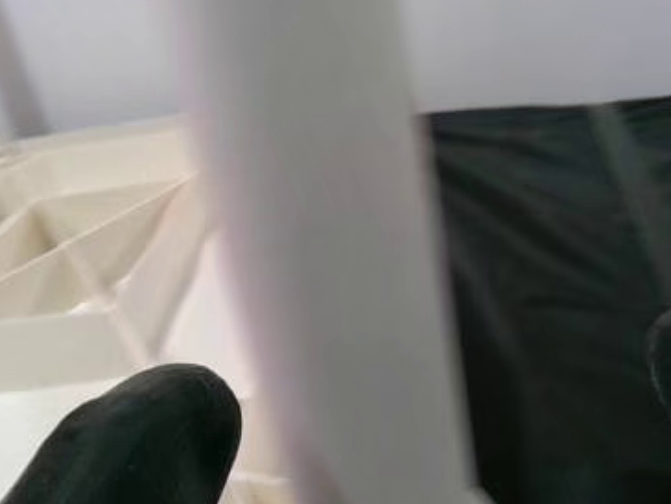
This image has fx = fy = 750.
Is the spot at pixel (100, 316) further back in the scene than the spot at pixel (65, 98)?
no
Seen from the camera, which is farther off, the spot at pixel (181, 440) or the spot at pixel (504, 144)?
the spot at pixel (504, 144)
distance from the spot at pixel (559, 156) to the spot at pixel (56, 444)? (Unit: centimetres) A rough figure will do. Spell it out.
forty-seven centimetres
